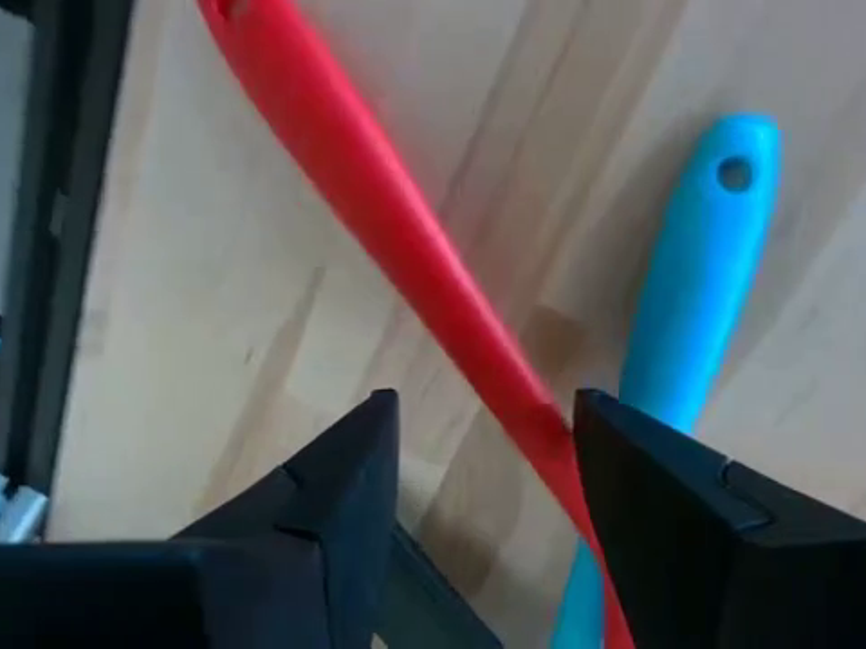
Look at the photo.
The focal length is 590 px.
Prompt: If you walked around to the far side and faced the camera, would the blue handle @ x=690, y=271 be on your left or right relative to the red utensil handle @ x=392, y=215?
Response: Left

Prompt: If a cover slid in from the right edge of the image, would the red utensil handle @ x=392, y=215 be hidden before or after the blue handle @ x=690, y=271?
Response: After

